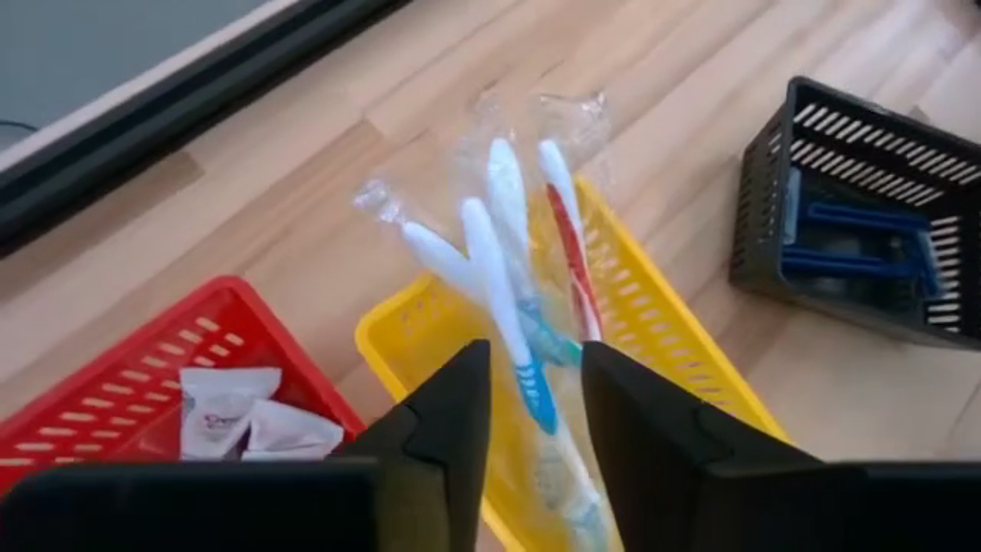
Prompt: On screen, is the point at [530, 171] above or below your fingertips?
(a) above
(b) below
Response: (a)

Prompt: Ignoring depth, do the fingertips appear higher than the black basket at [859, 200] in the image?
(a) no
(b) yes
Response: (a)

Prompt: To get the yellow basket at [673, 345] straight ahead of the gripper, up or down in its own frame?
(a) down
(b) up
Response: (a)

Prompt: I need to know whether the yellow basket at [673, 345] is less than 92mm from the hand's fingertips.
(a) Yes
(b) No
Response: (b)

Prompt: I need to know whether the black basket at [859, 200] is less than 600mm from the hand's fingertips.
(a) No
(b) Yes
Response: (b)

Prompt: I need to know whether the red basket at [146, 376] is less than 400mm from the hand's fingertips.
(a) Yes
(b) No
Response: (a)

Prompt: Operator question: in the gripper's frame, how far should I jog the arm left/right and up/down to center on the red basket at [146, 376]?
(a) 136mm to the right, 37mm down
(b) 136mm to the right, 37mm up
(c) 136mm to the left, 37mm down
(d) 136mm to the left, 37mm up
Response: (c)

